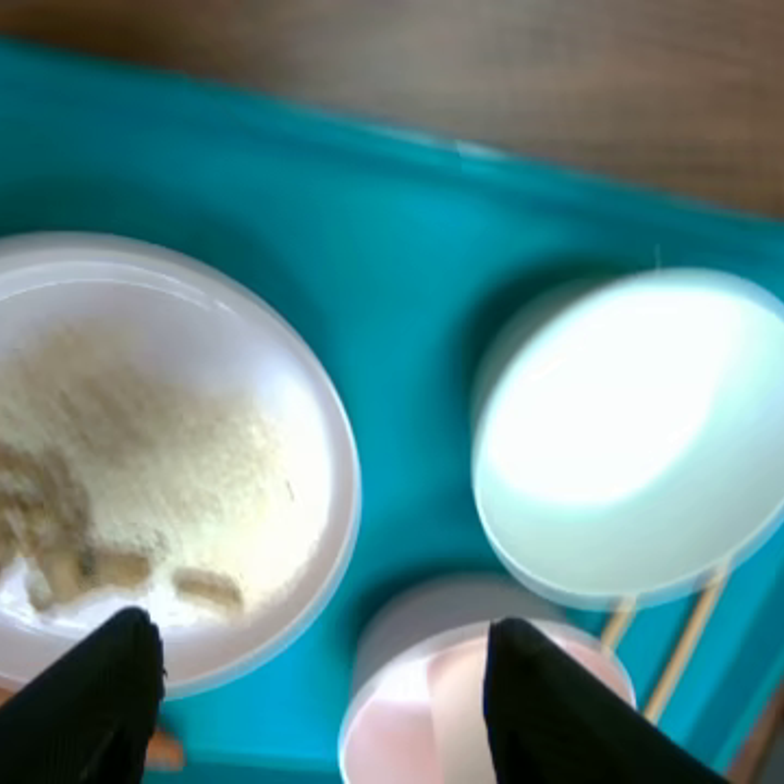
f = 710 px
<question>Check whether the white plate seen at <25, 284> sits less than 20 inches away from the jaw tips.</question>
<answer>Yes.</answer>
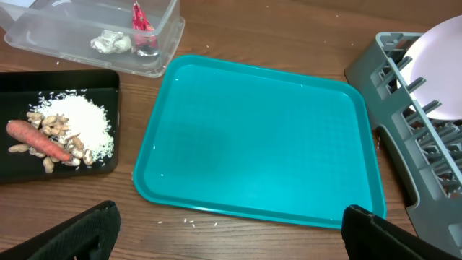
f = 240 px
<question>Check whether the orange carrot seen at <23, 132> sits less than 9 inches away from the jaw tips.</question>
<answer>No.</answer>
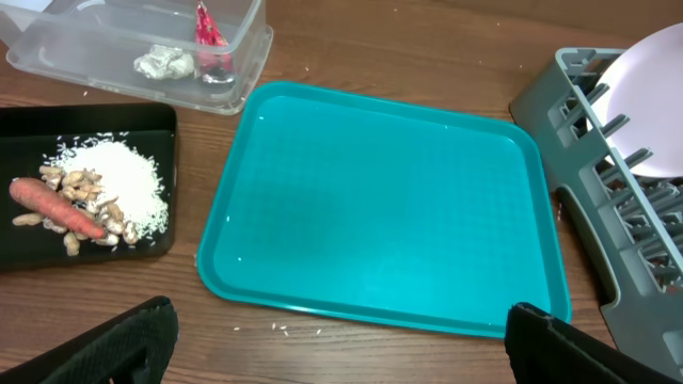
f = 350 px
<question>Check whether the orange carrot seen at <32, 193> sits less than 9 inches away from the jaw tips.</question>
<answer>No.</answer>
